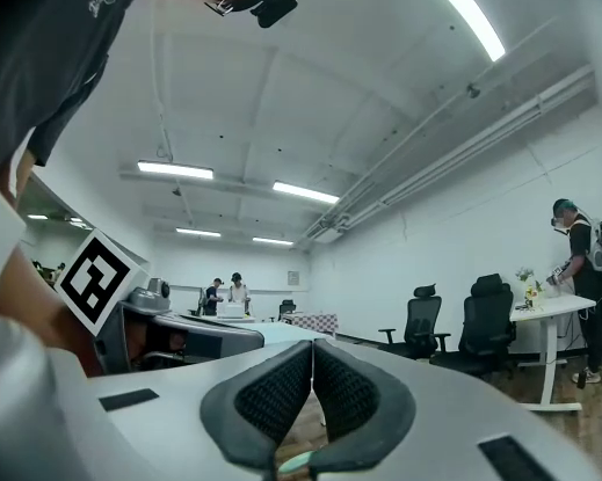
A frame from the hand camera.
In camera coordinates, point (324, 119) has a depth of 247.3 centimeters.
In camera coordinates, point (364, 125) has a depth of 252.3 centimeters.
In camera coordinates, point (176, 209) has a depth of 425.9 centimeters.
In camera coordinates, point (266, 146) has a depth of 289.0 centimeters.
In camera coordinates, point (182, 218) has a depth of 441.3 centimeters.
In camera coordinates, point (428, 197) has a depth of 257.6 centimeters.
